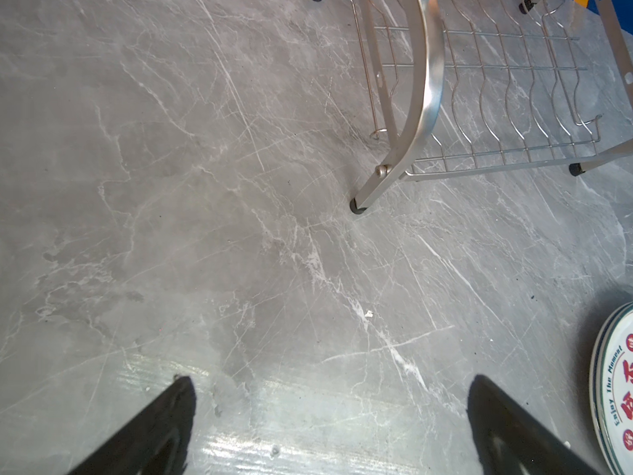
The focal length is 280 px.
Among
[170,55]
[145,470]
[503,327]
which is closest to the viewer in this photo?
[145,470]

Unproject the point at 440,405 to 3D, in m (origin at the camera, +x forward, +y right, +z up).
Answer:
(0.260, 0.116, -0.146)

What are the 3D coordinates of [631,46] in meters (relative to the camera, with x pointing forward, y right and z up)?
(0.422, 0.513, 0.289)

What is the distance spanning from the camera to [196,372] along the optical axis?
227mm

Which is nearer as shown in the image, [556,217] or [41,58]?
[41,58]

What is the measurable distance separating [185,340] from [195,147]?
15.1 centimetres

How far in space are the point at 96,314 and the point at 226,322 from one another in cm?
9.1

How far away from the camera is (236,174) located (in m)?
0.258

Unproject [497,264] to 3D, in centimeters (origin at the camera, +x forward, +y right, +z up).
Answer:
(29.8, 19.9, -2.7)

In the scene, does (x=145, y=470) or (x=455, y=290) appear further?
(x=455, y=290)

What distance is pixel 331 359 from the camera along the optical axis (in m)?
0.248

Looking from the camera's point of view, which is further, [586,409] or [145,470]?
[586,409]

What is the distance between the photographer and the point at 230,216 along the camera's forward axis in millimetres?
251

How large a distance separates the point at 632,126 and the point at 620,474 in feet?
1.403

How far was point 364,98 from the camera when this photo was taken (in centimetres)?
29.9

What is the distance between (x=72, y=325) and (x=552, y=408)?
441 millimetres

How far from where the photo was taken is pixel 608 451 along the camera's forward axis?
0.849ft

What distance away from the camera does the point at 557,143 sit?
1.146ft

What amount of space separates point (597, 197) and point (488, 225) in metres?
0.187

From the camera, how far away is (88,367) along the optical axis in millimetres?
215

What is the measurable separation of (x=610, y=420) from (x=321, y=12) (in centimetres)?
51.3

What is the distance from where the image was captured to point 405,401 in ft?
0.834

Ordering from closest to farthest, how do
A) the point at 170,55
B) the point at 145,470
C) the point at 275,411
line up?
the point at 145,470 → the point at 275,411 → the point at 170,55
